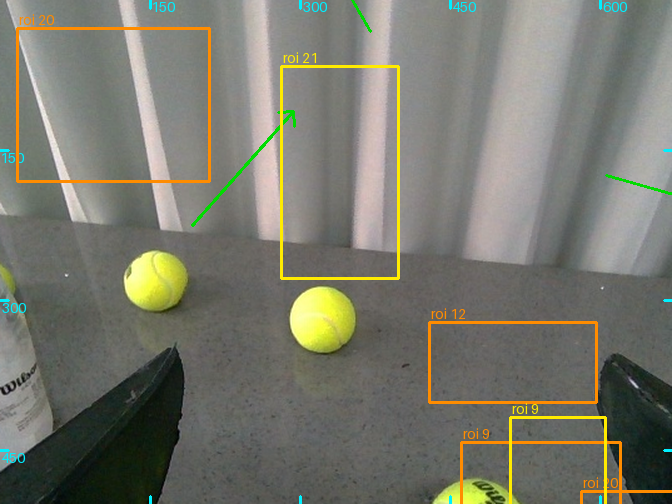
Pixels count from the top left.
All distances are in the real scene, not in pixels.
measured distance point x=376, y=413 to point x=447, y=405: 2.7 inches
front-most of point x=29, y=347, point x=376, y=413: point x=29, y=347
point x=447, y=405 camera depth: 18.1 inches
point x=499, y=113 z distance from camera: 23.5 inches
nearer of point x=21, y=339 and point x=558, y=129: point x=21, y=339
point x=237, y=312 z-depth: 22.8 inches
